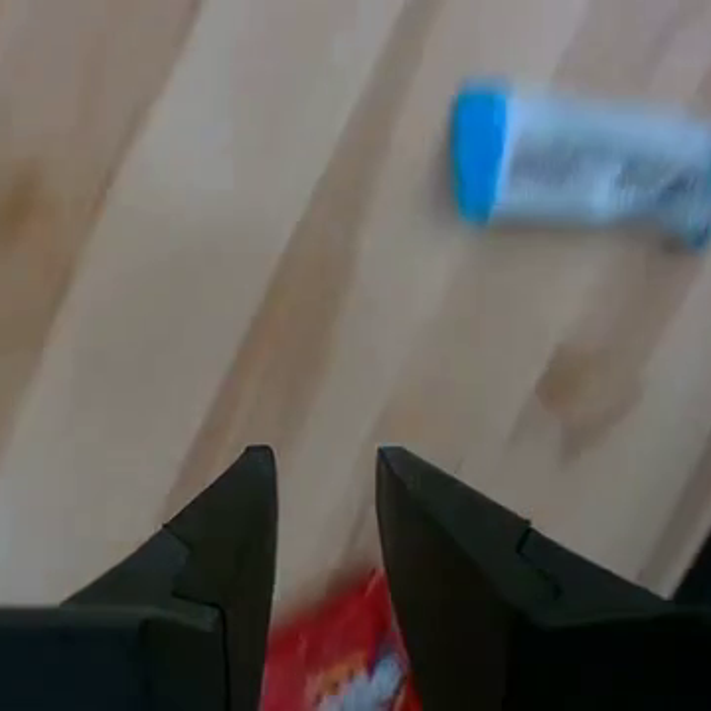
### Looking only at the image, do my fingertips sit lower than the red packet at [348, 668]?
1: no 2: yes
1

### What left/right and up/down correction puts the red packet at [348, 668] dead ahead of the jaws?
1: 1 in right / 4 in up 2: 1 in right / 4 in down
2

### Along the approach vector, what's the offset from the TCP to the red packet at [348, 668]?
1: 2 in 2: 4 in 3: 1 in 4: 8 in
1

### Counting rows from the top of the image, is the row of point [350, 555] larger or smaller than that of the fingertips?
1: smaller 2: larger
2

